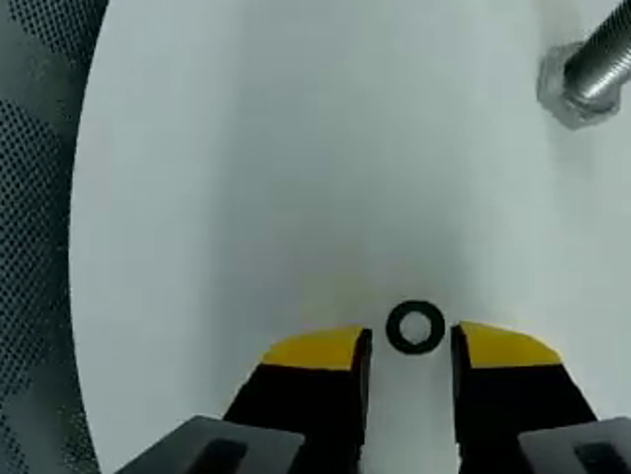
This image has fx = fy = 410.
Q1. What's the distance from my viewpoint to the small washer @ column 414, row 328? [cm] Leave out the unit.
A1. 13.8

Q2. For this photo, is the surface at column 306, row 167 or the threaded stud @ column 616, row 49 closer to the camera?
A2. threaded stud @ column 616, row 49

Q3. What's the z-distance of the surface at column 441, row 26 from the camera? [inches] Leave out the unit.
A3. 5.4

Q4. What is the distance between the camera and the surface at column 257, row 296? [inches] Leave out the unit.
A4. 5.8

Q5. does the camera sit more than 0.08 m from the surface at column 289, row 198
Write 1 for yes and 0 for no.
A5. 1

